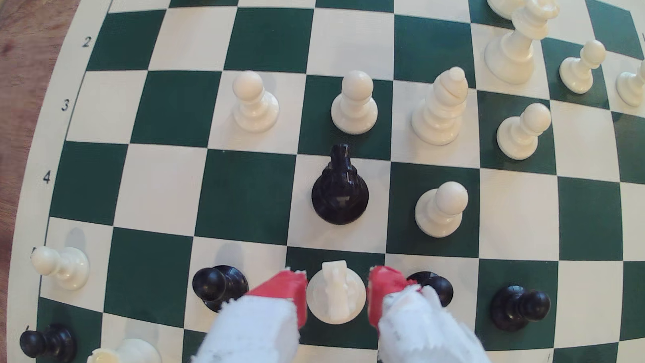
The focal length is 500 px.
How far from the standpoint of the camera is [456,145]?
7.62 inches

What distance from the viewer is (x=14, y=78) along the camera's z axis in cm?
21.3

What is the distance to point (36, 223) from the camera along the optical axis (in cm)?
18.8

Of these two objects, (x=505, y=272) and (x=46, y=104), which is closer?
(x=505, y=272)

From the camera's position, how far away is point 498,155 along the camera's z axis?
19.2 cm

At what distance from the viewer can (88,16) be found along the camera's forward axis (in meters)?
0.222

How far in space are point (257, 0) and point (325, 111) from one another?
6.9 centimetres

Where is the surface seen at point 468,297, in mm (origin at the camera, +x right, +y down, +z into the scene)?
(55, 44, 176)

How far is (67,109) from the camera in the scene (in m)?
0.204

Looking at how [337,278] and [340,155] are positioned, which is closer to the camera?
[337,278]

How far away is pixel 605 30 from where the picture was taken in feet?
0.697

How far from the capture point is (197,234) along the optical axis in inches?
7.31

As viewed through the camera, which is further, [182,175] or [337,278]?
[182,175]

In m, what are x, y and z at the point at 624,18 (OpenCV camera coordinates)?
(0.173, -0.094, 0.216)

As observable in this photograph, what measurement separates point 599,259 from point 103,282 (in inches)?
8.21

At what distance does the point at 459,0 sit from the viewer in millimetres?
217

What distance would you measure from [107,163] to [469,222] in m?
0.152

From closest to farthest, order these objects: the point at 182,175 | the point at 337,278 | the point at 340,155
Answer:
the point at 337,278
the point at 340,155
the point at 182,175

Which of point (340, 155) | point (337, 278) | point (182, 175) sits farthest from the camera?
point (182, 175)

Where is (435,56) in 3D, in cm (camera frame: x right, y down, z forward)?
(4.9, -5.5, 20.7)

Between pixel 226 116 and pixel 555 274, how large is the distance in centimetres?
15.1

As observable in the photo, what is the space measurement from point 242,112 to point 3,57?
0.165 m

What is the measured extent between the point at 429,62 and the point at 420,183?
5.6 cm
